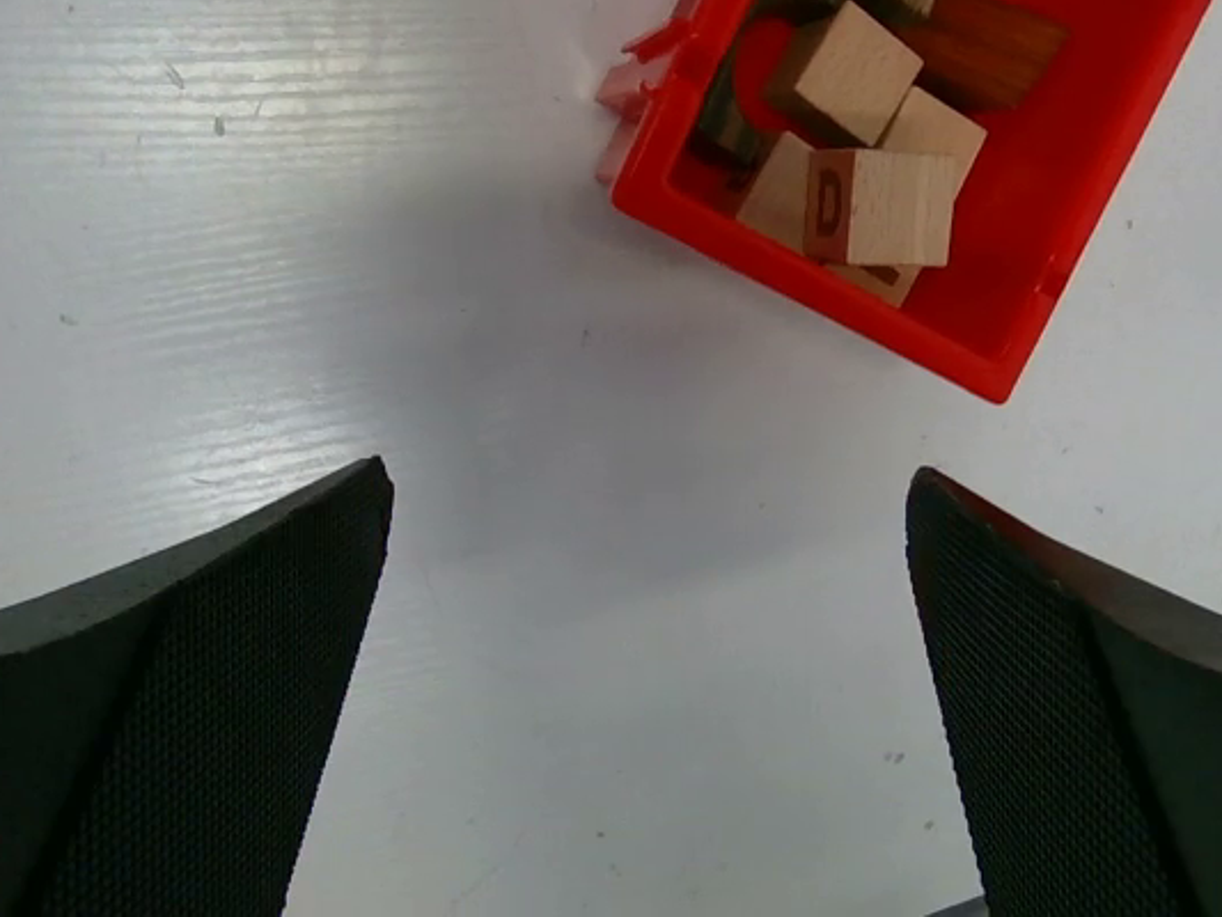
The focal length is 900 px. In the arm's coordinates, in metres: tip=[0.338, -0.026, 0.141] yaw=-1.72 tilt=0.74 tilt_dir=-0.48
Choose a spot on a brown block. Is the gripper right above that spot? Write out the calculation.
Brown block: at (847, 74)
Going straight down, the gripper lands at: (540, 352)
Error right in the image ≈ 0.083 m
Error up in the image ≈ 0.081 m
Image right, in the arm's axes = (cos(yaw), sin(yaw)) = (cos(-1.72), sin(-1.72)) = (-0.149, -0.989)
Image up, in the arm's axes = (-sin(yaw), cos(yaw)) = (0.989, -0.149)
Move = error right × image right + error up × image up = 0.083 × (-0.149, -0.989) + 0.081 × (0.989, -0.149) = (0.068, -0.094) m
New position = tip + move = (0.338, -0.026) + (0.068, -0.094) = (0.406, -0.120) m
Length of the move = √(0.068² + (-0.094)²) = 0.116 m
Lined up (within 0.02 m)? 0.116 ≥ 0.02, so no
